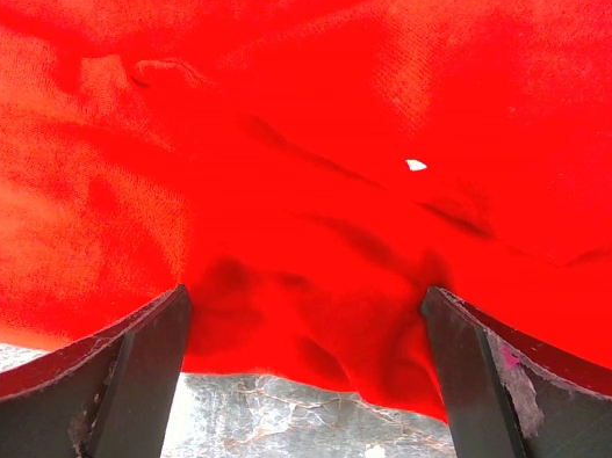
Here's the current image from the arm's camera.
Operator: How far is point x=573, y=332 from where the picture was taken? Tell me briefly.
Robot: 14.5 centimeters from the camera.
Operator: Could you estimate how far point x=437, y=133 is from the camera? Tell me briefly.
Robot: Somewhere near 12.9 centimeters.
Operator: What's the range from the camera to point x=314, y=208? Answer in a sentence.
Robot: That's 14.9 centimeters.
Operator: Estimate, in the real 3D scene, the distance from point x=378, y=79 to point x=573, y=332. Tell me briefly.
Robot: About 10.2 centimeters.
